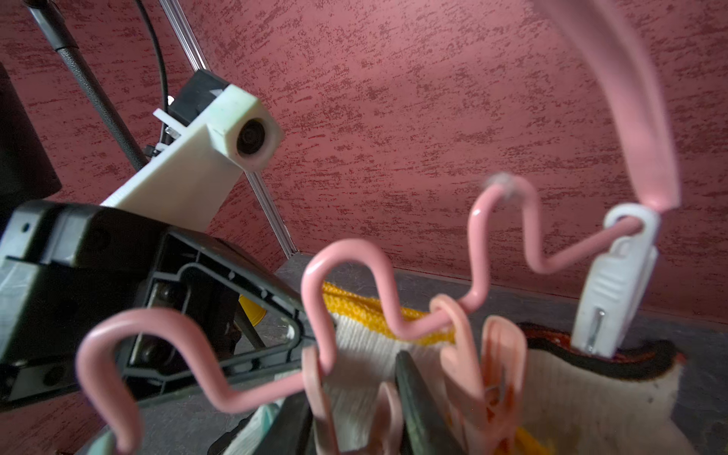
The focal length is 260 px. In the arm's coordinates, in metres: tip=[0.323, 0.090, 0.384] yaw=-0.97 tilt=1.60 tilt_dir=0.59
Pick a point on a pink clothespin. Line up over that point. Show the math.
Pink clothespin: pixel (315, 386)
Where the gripper would land: (361, 368)
Offset right in the image ≈ -0.009 m
Offset up in the image ≈ -0.016 m
Image right, in the arm's axes = (cos(yaw), sin(yaw)) = (cos(-0.97), sin(-0.97)) = (0.565, -0.825)
Image up, in the arm's axes = (-sin(yaw), cos(yaw)) = (0.825, 0.565)
Move = offset right * image right + offset up * image up = -0.009 * (0.565, -0.825) + (-0.016) * (0.825, 0.565) = (-0.018, -0.002) m
Target = tip + move = (0.323, 0.090) + (-0.018, -0.002) = (0.305, 0.088) m
Distance to move = sqrt((-0.018)^2 + (-0.002)^2) = 0.018 m
Lined up already (within 0.02 m)? 0.018 < 0.02, so yes
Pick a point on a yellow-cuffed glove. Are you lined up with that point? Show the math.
Yellow-cuffed glove: pixel (366, 338)
Where the gripper would land: (361, 368)
Offset right in the image ≈ 0.005 m
Offset up in the image ≈ 0.007 m
Image right, in the arm's axes = (cos(yaw), sin(yaw)) = (cos(-0.97), sin(-0.97)) = (0.565, -0.825)
Image up, in the arm's axes = (-sin(yaw), cos(yaw)) = (0.825, 0.565)
Move = offset right * image right + offset up * image up = 0.005 * (0.565, -0.825) + 0.007 * (0.825, 0.565) = (0.009, 0.000) m
Target = tip + move = (0.323, 0.090) + (0.009, 0.000) = (0.332, 0.090) m
Distance to move = sqrt(0.009^2 + 0.000^2) = 0.009 m
Lined up (within 0.02 m)? 0.009 < 0.02, so yes
